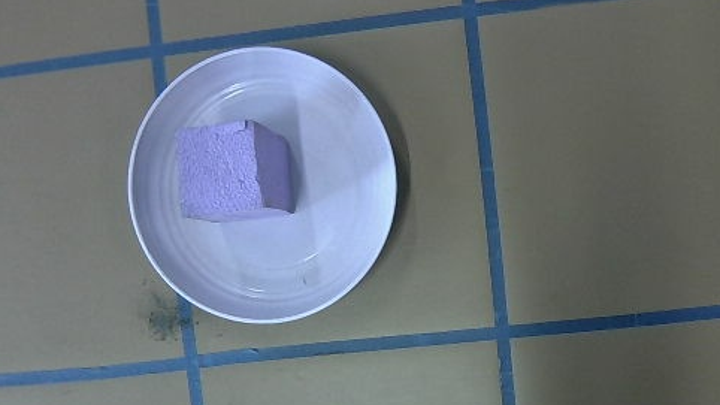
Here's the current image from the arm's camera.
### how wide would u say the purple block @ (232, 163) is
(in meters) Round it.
approx. 0.08 m

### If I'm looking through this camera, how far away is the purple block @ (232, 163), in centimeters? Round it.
approx. 46 cm

